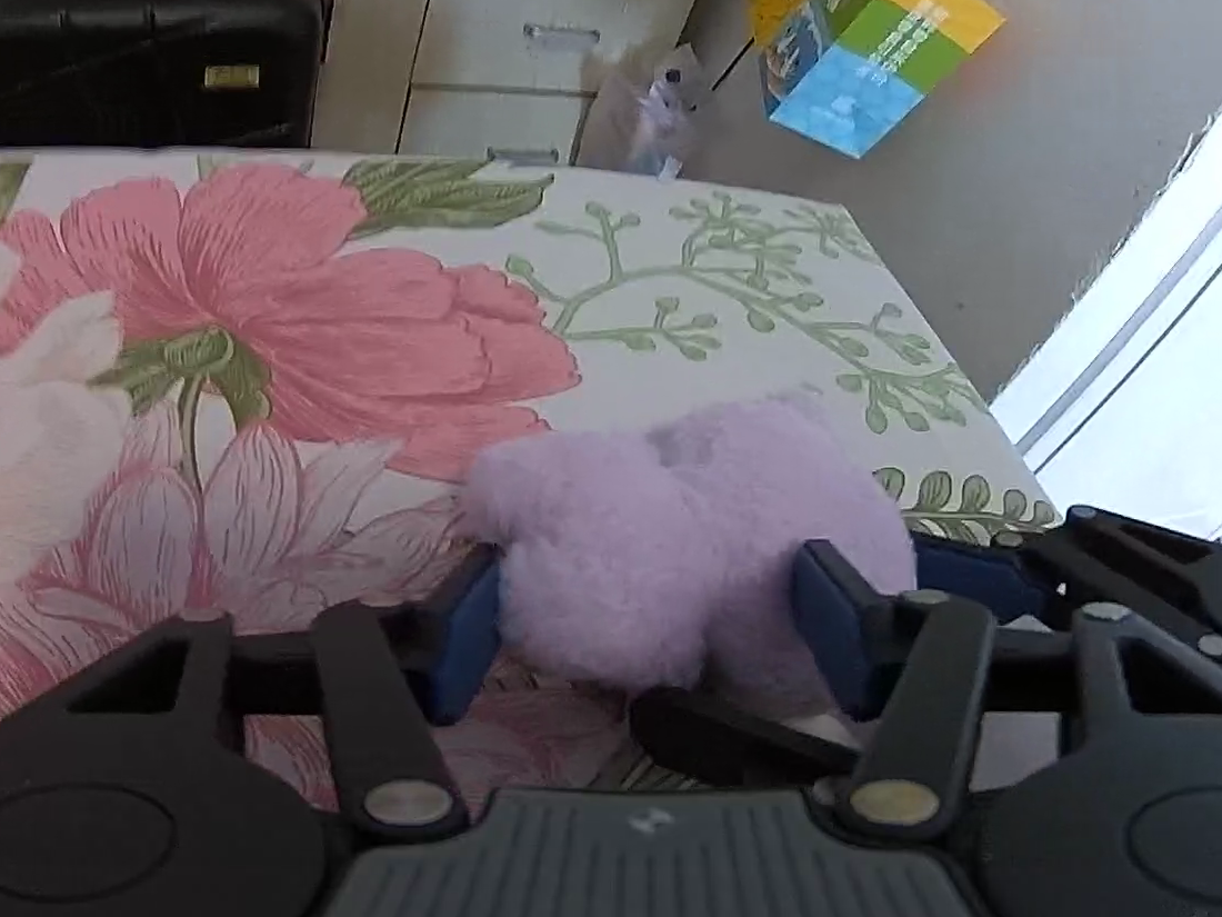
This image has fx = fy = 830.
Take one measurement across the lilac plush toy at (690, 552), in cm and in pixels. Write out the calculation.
Real span: about 5.3 cm
Opposite edges: (670, 424), (712, 685)
Span in the image = sqrt((712 - 670)^2 + (685 - 424)^2) = 264 px
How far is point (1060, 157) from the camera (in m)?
0.561
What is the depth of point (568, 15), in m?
0.942
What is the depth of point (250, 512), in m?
0.162
